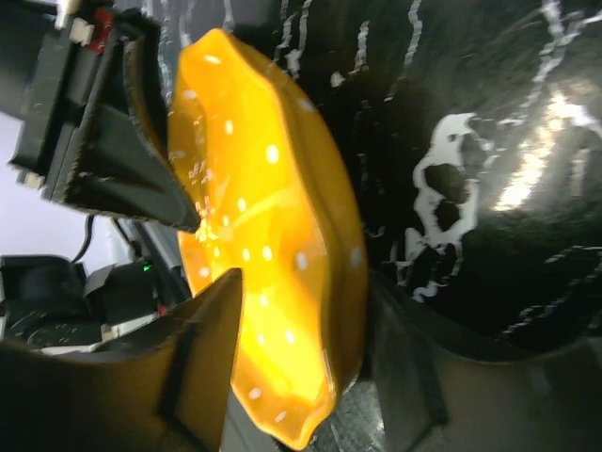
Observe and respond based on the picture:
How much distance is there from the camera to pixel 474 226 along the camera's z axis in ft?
0.366

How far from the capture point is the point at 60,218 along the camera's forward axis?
624mm

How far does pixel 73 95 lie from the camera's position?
177mm

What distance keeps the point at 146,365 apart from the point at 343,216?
0.077 m

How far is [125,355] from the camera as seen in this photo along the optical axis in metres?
0.067

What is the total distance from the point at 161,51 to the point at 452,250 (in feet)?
0.955

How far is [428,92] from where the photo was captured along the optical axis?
11.6 centimetres

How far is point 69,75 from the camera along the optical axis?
17.3cm

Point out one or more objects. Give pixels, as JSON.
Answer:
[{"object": "orange plate", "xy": [272, 235]}]

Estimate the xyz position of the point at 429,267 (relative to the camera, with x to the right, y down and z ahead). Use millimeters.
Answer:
(43, 13, 128)

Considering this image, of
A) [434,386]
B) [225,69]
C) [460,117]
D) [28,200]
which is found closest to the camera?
[434,386]

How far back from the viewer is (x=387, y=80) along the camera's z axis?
127 millimetres

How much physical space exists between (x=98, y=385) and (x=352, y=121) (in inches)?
4.88

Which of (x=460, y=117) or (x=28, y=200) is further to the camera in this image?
(x=28, y=200)

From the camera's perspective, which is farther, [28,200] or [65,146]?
[28,200]

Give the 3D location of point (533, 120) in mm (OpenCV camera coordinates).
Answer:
(59, -28, 93)

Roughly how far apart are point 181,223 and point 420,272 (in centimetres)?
15.5

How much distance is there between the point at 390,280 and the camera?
143 mm
